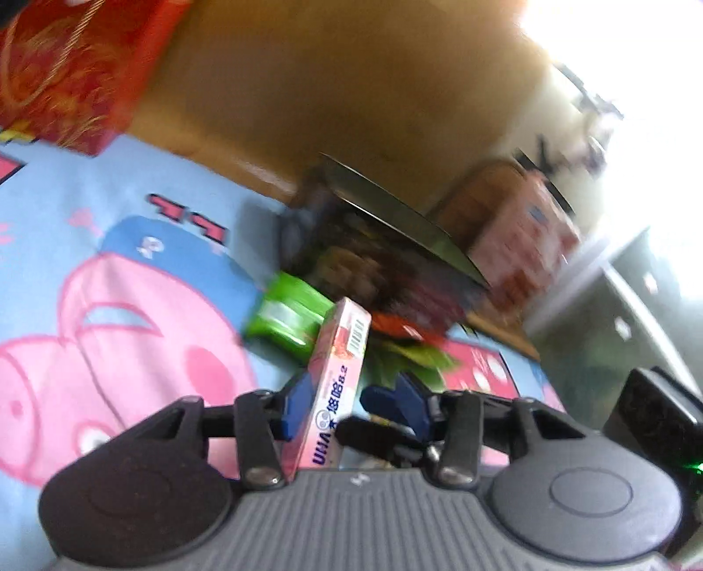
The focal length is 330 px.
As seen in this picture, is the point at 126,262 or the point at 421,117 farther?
the point at 421,117

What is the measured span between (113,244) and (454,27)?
0.406m

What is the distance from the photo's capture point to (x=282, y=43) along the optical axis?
0.268 meters

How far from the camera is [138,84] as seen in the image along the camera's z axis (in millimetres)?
208

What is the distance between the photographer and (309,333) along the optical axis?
0.211 metres

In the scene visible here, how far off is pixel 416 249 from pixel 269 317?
0.139 meters

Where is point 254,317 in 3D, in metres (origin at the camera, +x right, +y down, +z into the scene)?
(-0.065, 0.010, 0.195)

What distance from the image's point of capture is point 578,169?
43.5cm

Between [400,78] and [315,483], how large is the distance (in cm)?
39.7

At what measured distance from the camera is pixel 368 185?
0.349 meters

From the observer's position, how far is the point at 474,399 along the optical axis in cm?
9.5

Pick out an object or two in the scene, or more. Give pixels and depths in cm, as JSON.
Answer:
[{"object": "open dark snack box", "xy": [387, 245], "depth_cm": 26.3}, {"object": "cartoon blanket", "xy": [131, 219], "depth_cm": 19.5}, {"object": "pink UHA candy box", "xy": [338, 377], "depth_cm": 15.7}, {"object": "pink snack bag", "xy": [527, 237], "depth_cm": 43.3}]

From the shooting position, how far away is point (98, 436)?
9.9cm

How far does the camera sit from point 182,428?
0.241 ft

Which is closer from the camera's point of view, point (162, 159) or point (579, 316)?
point (162, 159)

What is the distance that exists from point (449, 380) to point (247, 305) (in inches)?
8.22

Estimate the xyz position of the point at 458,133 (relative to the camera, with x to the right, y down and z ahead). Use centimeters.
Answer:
(13.0, -21.9, 37.3)

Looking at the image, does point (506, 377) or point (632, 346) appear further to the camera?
point (632, 346)
